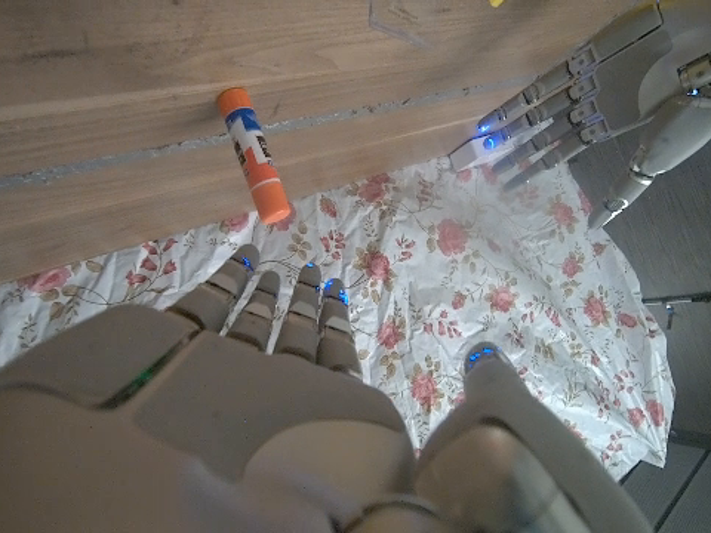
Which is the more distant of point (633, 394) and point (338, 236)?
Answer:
point (633, 394)
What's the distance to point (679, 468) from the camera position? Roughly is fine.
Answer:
174 centimeters
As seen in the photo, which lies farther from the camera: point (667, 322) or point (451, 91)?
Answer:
point (667, 322)
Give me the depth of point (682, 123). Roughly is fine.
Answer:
30 centimeters
